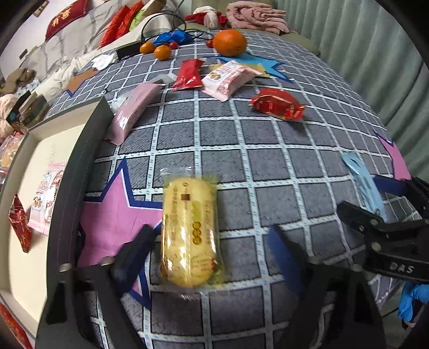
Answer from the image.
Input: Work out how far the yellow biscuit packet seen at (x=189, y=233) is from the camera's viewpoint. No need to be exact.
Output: Around 4 inches.
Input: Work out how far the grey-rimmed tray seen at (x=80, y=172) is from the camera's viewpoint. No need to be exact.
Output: Around 5 inches.
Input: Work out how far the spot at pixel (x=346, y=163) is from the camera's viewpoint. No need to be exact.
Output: Around 6 inches.
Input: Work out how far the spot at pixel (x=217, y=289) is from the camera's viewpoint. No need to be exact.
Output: Around 4 inches.
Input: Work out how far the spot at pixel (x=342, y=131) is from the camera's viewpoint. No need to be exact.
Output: Around 7 inches.
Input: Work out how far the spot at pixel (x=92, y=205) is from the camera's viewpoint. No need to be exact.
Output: Around 5 inches.
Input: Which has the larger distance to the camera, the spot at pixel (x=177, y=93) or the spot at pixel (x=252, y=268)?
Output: The more distant is the spot at pixel (x=177, y=93).
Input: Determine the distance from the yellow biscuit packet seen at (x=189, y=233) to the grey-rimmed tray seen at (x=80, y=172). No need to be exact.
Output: The distance is about 5 inches.
